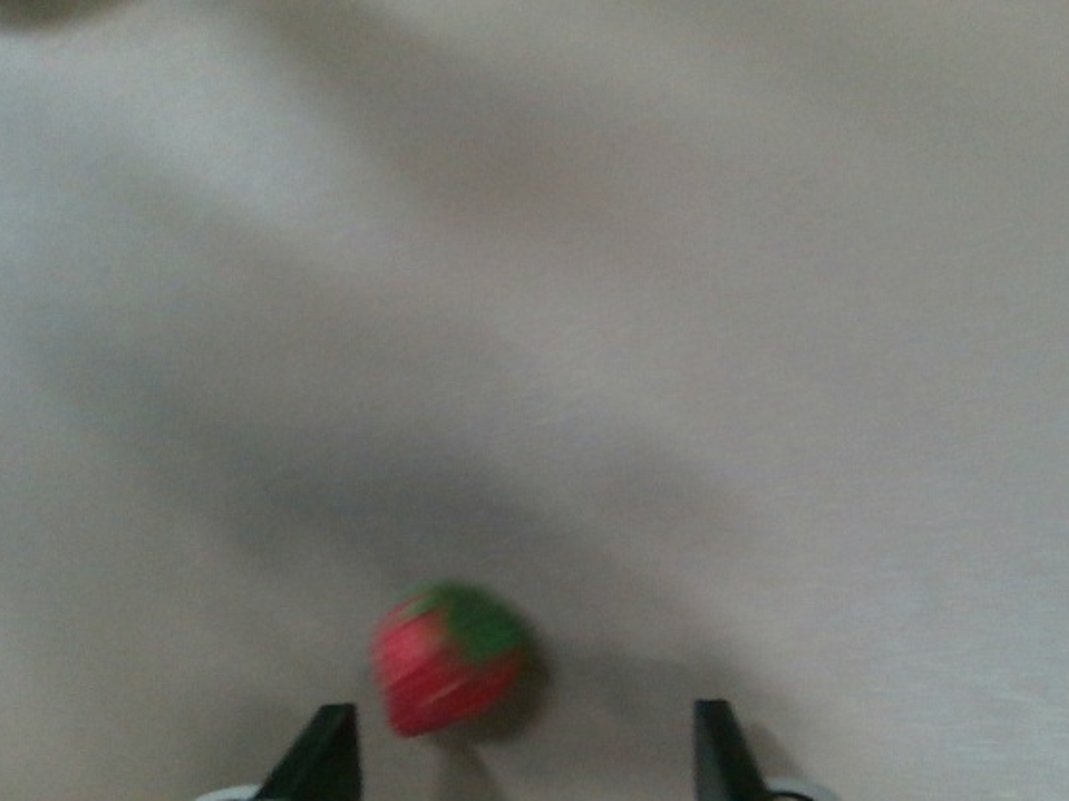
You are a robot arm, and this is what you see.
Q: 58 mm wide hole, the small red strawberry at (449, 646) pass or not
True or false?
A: true
